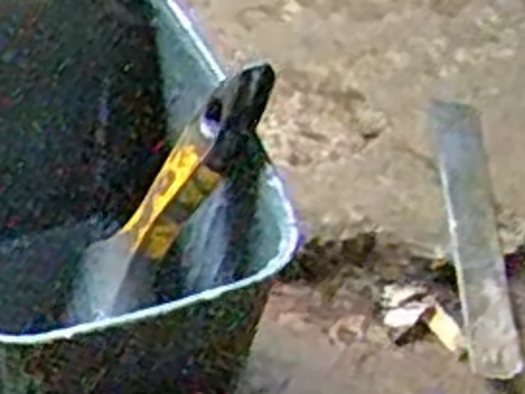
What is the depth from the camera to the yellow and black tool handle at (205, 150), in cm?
39.0
